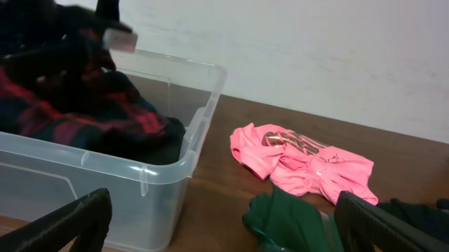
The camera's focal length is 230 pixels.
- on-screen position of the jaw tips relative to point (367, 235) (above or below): above
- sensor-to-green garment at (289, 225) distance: 23.6cm
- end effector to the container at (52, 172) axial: 7.9cm
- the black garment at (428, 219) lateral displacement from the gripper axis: right by 28.1cm
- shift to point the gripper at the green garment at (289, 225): right by 6.9cm / down by 12.2cm
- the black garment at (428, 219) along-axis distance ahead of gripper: 15.8cm
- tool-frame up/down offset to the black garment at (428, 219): down by 17.5cm
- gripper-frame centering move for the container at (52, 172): left by 14.0cm / down by 4.1cm
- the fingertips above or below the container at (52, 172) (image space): below
